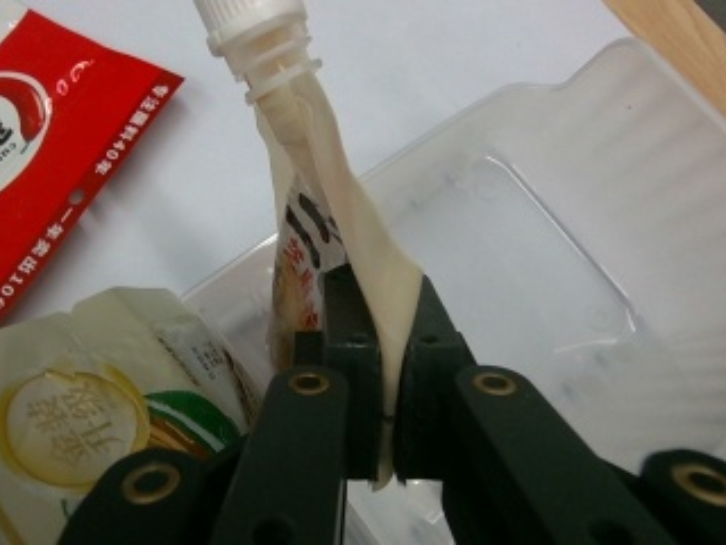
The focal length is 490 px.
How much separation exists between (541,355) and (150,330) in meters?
0.20

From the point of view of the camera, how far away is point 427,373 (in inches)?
3.07

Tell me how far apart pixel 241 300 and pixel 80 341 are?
0.14m

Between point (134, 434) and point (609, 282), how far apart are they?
0.25 m

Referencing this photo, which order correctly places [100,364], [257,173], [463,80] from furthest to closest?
[463,80] → [257,173] → [100,364]

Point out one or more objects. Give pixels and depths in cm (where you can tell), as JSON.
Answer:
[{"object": "beige packet", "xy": [55, 418], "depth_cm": 7.7}, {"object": "clear plastic bin", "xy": [645, 260]}, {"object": "cream spouted pouch", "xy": [332, 191]}]

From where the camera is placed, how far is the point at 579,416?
240 mm

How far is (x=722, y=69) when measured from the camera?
0.35 m

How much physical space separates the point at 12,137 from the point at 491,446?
0.873 feet

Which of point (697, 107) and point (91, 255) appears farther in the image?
point (91, 255)

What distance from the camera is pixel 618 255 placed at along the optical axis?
0.845ft

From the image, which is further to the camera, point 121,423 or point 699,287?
point 699,287

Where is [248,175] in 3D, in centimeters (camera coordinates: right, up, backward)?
(-5.9, 4.9, -24.8)

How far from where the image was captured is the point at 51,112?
0.23 m

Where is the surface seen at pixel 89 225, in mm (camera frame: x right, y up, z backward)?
(-131, 22, -226)

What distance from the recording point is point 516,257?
0.26m

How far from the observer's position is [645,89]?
203 mm

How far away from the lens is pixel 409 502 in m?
0.21
